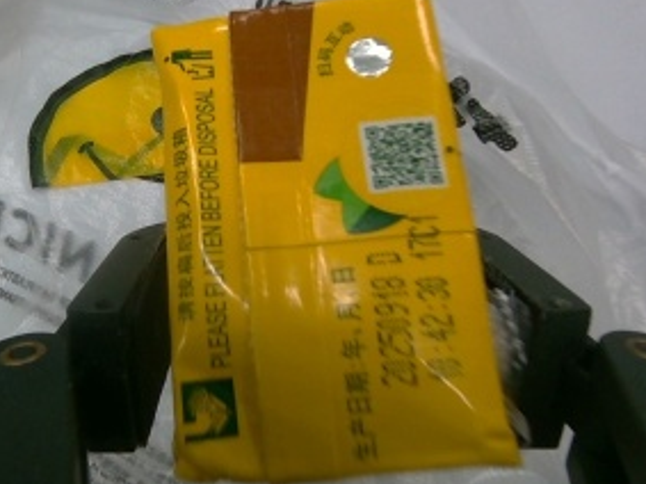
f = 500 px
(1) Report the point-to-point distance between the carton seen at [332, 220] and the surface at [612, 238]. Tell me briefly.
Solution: It's about 125 mm.
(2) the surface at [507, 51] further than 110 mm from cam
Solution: Yes.
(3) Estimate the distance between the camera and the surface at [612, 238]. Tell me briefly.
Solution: Approximately 169 mm.
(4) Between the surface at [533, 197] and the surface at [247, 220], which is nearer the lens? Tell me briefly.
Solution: It looks like the surface at [247, 220] is nearer.
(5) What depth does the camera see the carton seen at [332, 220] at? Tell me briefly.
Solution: I'd estimate 84 mm.
